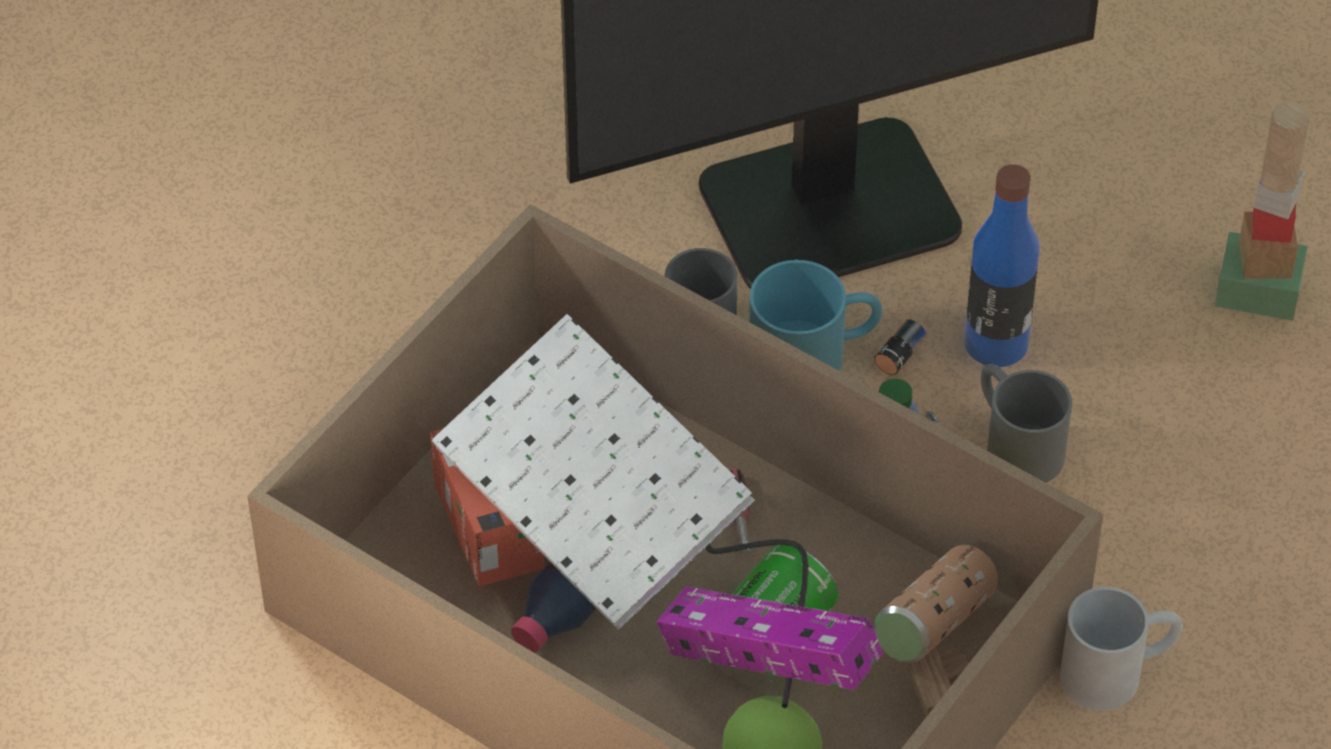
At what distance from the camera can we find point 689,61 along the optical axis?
3.361 metres

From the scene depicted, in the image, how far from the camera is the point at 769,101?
11.290 ft

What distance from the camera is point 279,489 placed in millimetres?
3195

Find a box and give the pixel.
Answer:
[770,637]

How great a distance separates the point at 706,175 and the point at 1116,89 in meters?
0.421

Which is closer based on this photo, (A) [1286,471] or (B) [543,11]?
(A) [1286,471]

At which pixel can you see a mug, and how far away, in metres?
(1109, 646), 3.277 metres

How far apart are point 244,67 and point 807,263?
644 mm

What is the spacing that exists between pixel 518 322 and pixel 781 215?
297mm

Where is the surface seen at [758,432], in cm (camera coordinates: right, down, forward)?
(8.3, 5.3, 338.2)

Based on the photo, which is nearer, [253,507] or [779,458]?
[253,507]

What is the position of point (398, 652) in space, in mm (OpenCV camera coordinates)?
(-227, 237, 3201)

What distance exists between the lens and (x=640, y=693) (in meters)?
3.249

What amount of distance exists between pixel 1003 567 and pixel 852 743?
0.212 metres

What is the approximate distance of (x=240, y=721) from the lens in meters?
3.236

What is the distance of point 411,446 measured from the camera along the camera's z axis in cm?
337.8

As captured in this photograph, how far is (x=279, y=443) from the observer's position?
11.234ft

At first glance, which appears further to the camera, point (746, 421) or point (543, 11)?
point (543, 11)

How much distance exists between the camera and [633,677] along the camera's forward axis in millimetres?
3260
